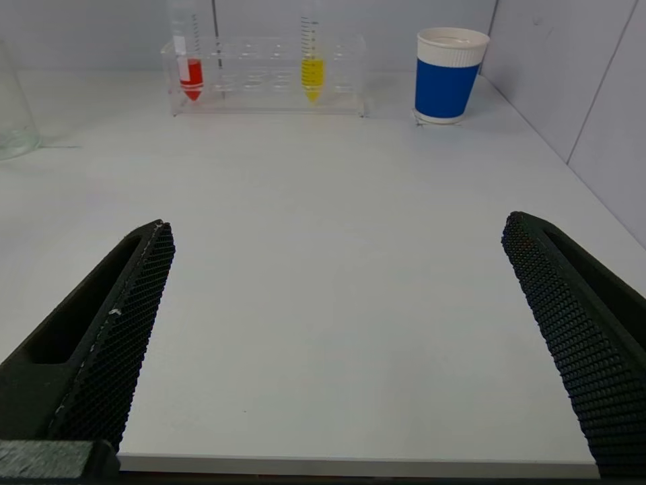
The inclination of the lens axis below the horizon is 38°.
